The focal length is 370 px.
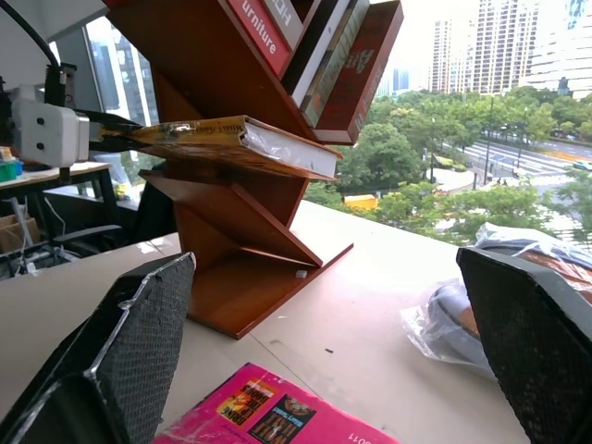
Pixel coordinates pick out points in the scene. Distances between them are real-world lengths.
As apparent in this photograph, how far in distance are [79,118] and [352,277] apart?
0.36 meters

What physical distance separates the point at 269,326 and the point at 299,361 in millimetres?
69

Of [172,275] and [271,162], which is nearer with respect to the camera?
[172,275]

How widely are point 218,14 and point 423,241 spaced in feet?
1.43

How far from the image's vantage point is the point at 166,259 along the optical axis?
9.4 centimetres

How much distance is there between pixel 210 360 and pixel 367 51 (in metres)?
0.41

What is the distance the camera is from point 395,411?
0.28 m

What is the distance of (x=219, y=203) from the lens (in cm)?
42.0

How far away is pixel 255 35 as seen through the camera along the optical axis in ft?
1.15

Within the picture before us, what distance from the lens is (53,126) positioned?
0.28 meters

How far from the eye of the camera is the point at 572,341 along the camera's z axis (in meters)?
0.06

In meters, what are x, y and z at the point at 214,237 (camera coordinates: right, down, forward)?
(-0.119, 0.024, 0.558)

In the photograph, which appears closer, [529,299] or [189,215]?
[529,299]

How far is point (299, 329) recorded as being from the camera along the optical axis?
0.40 metres

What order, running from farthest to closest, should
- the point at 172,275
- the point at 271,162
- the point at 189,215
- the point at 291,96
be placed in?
the point at 189,215 > the point at 291,96 > the point at 271,162 > the point at 172,275

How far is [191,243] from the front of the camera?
1.731 feet

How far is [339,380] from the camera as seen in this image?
1.052 ft

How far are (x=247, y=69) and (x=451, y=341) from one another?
1.079ft

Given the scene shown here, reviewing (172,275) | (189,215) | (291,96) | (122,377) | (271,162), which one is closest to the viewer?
(122,377)

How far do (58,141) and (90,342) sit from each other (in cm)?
27.8

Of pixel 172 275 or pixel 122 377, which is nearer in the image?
pixel 122 377

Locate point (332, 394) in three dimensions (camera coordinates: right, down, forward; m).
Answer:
(0.034, 0.146, 0.305)

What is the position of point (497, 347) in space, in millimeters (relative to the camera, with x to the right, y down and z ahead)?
(46, 28, 81)
